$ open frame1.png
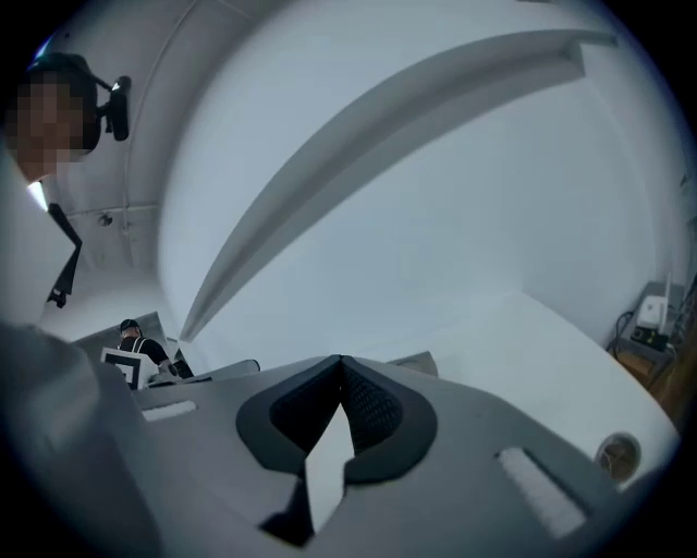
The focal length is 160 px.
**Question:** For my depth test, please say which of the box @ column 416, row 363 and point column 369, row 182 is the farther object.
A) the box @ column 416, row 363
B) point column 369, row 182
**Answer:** B

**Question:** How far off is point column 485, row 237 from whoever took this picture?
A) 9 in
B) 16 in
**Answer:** B

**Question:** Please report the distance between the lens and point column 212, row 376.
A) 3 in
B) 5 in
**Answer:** B

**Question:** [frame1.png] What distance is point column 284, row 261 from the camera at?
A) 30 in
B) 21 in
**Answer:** A

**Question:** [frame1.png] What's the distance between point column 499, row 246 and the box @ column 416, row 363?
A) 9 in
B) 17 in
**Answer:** B

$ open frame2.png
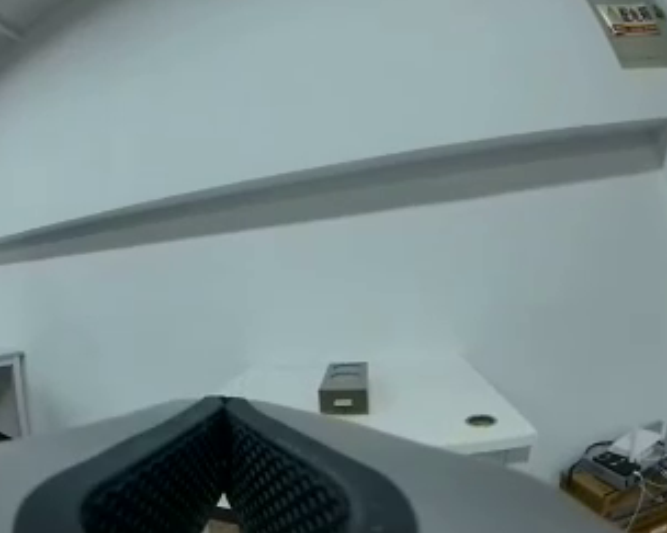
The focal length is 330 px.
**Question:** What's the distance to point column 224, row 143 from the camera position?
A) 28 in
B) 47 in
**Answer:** B

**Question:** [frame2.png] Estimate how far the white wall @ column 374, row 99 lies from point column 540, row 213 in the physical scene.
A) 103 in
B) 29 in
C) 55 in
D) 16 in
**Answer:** B

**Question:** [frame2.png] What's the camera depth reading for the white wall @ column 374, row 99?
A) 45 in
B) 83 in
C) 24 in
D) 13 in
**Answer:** A

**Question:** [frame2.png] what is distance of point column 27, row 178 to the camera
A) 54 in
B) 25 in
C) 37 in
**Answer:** A

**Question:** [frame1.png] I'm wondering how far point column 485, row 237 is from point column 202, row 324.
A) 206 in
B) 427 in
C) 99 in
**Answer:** C

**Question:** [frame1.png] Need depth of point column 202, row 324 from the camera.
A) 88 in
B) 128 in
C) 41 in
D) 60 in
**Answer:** D

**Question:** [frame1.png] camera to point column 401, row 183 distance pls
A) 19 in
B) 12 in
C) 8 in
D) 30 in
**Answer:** A

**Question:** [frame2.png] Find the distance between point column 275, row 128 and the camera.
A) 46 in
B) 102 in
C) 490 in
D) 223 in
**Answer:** A

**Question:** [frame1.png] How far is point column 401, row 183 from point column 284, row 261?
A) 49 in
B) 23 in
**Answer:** B

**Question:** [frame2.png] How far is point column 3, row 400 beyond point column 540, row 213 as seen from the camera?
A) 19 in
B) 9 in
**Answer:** B

